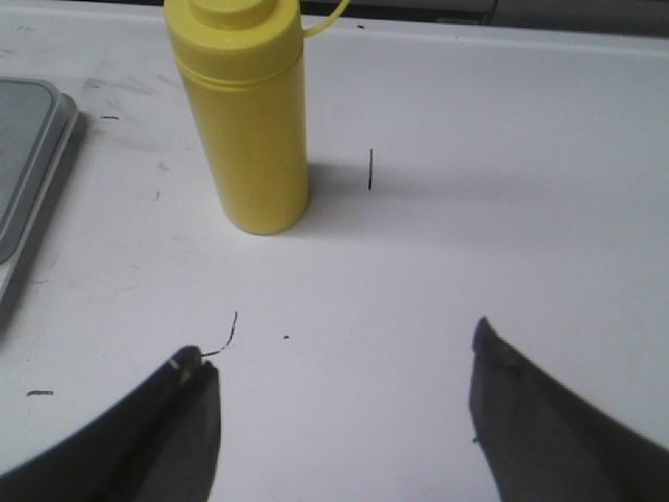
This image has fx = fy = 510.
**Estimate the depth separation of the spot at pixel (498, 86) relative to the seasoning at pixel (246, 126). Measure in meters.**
0.173 metres.

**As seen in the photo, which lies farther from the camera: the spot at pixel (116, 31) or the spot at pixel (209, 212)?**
The spot at pixel (116, 31).

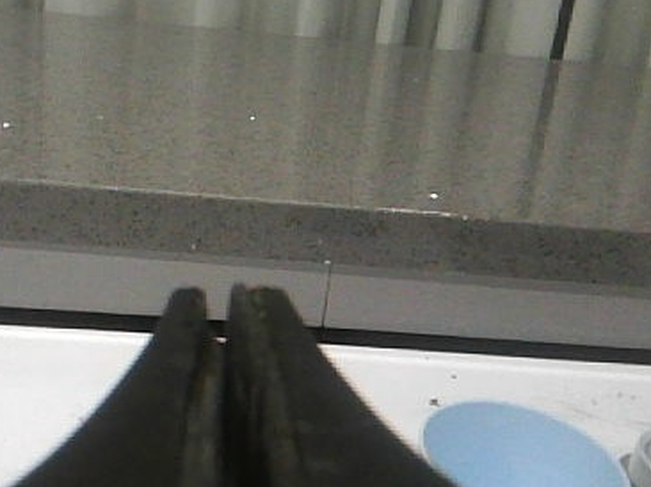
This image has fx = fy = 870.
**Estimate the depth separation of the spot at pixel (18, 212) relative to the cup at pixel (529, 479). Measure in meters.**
0.122 metres.

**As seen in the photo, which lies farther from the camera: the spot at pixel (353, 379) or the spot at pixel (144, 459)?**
The spot at pixel (353, 379).

